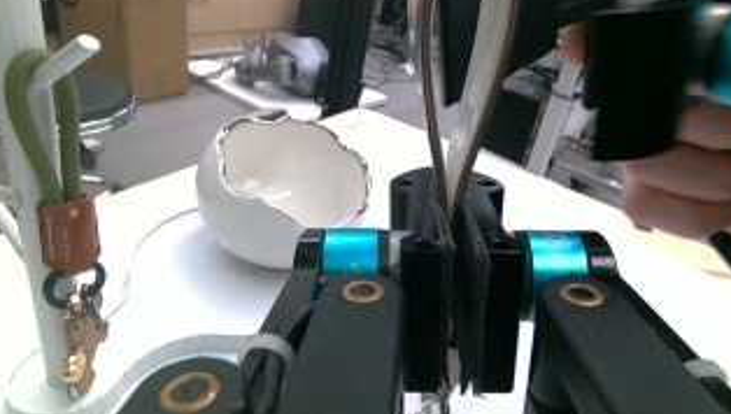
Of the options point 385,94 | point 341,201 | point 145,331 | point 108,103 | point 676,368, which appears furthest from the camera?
point 385,94

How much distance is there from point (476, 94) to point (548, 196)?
60.0 cm

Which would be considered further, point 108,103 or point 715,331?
point 108,103

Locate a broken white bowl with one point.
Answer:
[280, 198]

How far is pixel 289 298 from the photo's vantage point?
79mm

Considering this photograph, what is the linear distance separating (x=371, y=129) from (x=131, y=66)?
1744mm

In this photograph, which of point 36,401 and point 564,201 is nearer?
point 36,401

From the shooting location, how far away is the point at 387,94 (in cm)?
288.7

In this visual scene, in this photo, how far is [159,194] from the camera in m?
0.522

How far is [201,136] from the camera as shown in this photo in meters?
2.060

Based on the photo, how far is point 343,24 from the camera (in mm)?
1425

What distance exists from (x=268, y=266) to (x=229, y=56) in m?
2.786

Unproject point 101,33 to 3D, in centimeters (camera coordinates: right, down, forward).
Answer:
(-109.4, -72.2, 212.5)

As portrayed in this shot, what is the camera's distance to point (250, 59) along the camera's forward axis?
257.6 centimetres

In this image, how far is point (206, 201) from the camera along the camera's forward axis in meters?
0.369

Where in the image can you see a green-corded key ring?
[68,247]

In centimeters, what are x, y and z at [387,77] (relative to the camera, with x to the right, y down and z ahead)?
(14.2, -81.2, 314.3)

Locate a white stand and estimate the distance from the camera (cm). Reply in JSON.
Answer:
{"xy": [10, 119], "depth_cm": 20.2}

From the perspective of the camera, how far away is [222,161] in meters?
0.358

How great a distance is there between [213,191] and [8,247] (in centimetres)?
19.9
